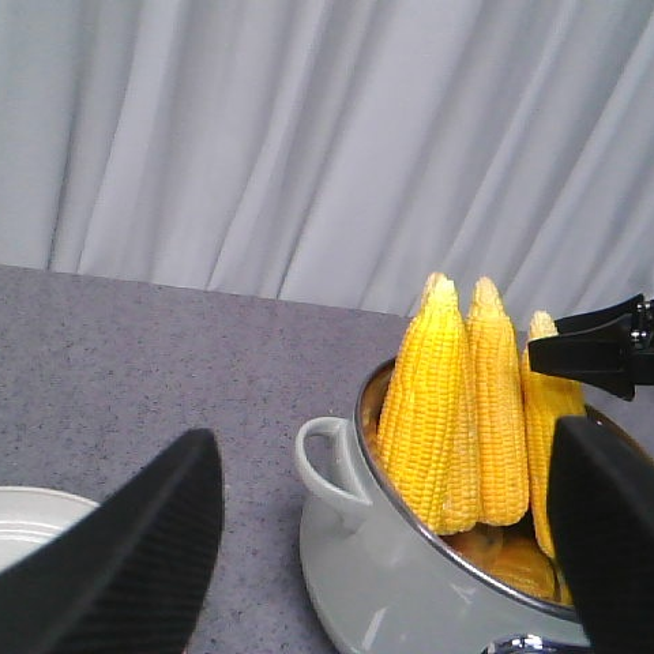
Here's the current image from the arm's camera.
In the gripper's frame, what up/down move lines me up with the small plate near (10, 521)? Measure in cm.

The TCP, moving up or down in the gripper frame to center on the small plate near (10, 521), needs to go 20.2 centimeters down.

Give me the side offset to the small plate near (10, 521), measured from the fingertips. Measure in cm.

The lateral offset of the small plate near (10, 521) from the gripper fingertips is 22.0 centimeters left.

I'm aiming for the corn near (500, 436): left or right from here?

Measured against the claw, the corn near (500, 436) lies right.

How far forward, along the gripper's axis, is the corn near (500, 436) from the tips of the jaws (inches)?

Along where the gripper points, the separation between its tips and the corn near (500, 436) is 12.4 inches.

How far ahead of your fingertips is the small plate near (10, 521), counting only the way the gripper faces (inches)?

The along-axis distance from the fingertips to the small plate near (10, 521) works out to 9.3 inches.

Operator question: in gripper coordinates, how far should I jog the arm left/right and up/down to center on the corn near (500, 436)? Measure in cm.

Aligning the claw with the corn near (500, 436) in the end effector's frame takes 8.9 centimeters right and 19.7 centimeters down.

